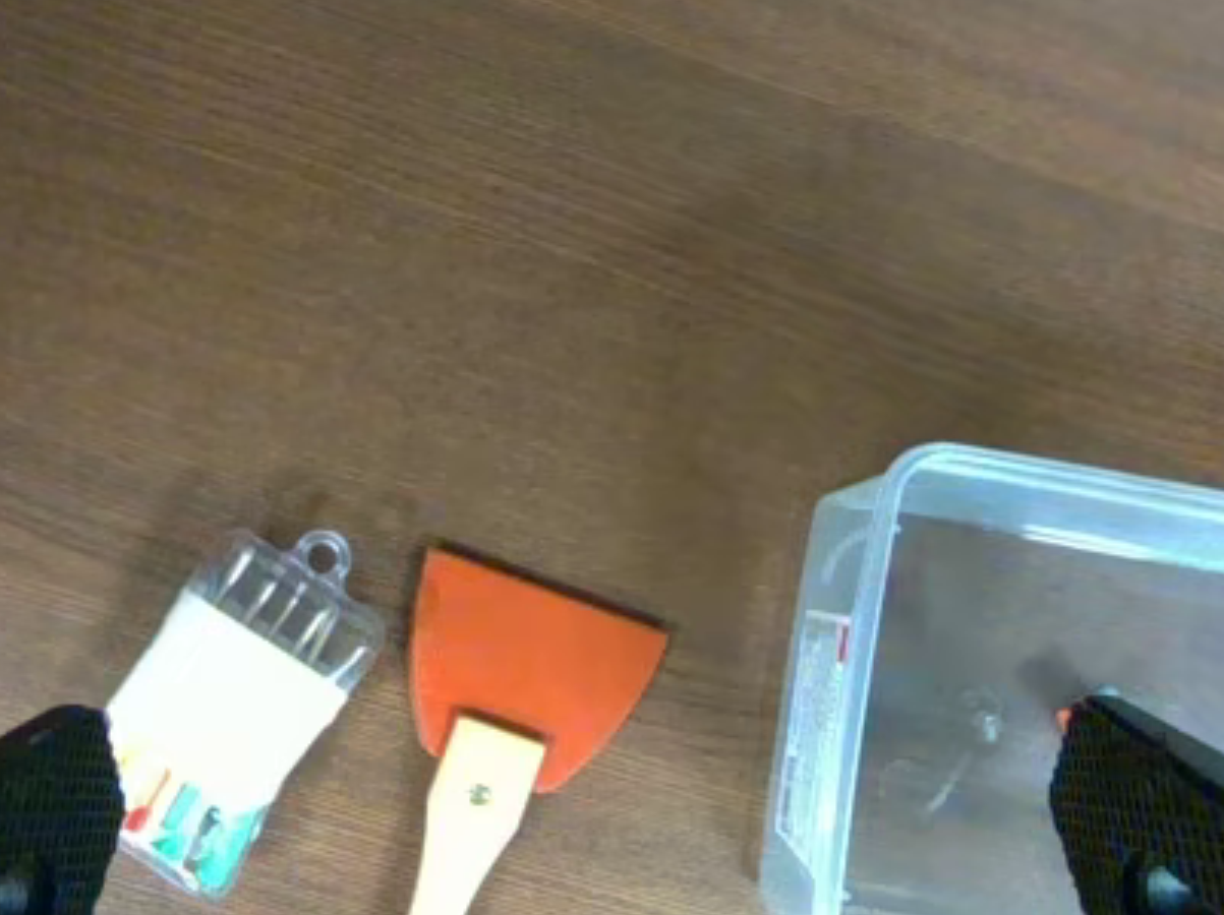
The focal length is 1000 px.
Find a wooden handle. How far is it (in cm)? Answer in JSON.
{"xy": [486, 773], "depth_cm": 35.5}
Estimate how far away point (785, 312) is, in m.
0.41
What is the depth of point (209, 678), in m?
0.33
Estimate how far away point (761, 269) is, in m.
0.41
